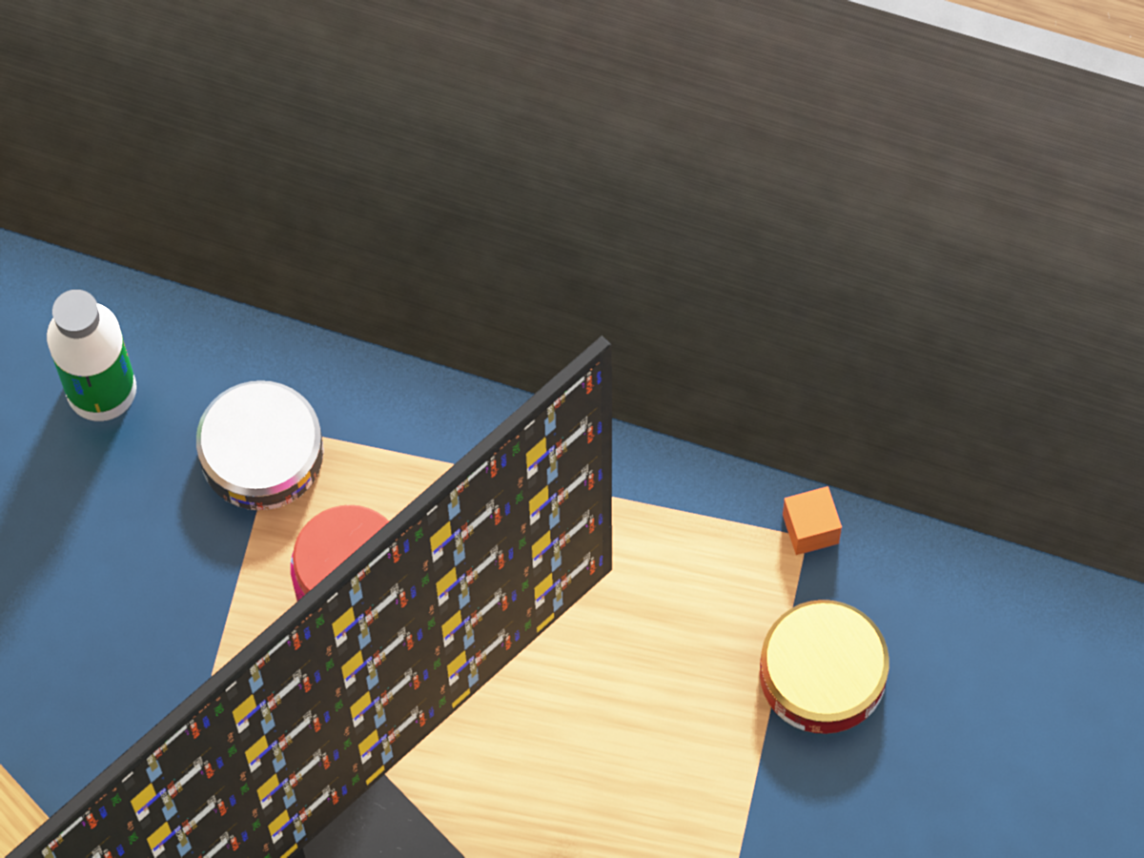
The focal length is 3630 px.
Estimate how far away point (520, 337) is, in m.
3.09
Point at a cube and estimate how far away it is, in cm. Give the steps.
Position in the image: (811, 520)
Opposite edges: (804, 493), (820, 548)
Size in pixels = sqrt((820 - 804)^2 + (548 - 493)^2) = 57 px
True size: about 3.9 cm
Distance from the camera = focal length * true size / size in pixels = 3630 * 3.9 / 57 = 248.4 cm
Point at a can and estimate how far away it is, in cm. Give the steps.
Position in the image: (824, 666)
Opposite edges: (816, 733), (831, 601)
Size in pixels = sqrt((831 - 816)^2 + (733 - 601)^2) = 133 px
True size: about 8.8 cm
Distance from the camera = focal length * true size / size in pixels = 3630 * 8.8 / 133 = 240.2 cm
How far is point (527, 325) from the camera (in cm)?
306.2
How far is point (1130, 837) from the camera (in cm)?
239.3
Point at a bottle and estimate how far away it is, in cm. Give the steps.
Position in the image: (91, 357)
Opposite edges: (55, 366), (123, 343)
Size in pixels = sqrt((123 - 55)^2 + (366 - 343)^2) = 72 px
True size: about 4.8 cm
Distance from the camera = focal length * true size / size in pixels = 3630 * 4.8 / 72 = 242.0 cm
